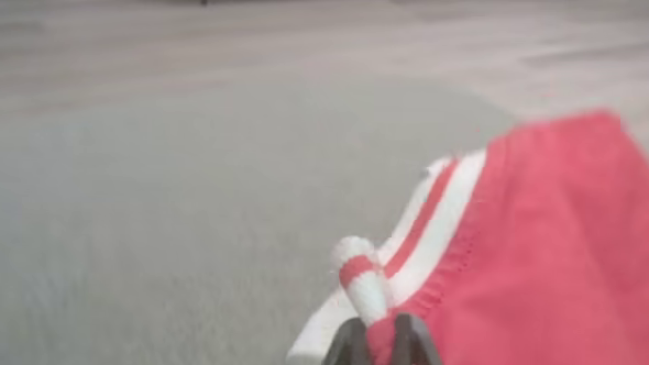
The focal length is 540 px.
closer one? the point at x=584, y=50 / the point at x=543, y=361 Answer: The point at x=543, y=361.
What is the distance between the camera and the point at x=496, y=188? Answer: 6.2 inches.
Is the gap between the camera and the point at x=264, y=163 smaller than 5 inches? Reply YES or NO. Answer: NO.
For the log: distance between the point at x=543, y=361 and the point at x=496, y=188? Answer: 2.1 inches.
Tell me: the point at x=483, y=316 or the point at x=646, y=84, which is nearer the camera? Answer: The point at x=483, y=316.
